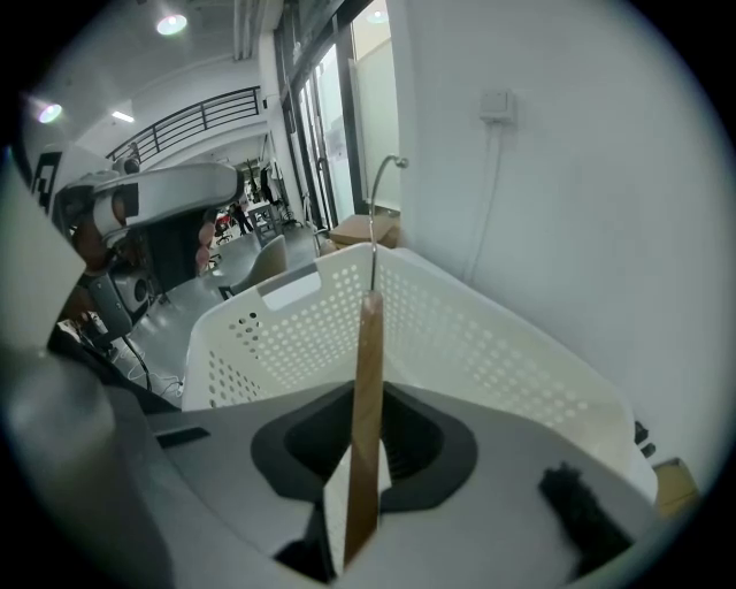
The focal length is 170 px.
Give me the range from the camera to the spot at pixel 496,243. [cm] 43.4 cm
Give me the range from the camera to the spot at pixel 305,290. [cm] 23.2 cm
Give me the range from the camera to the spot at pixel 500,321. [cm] 13.1 cm
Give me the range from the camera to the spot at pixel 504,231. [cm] 39.8 cm
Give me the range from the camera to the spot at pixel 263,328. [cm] 21.8 cm
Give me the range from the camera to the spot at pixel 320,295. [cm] 24.8 cm
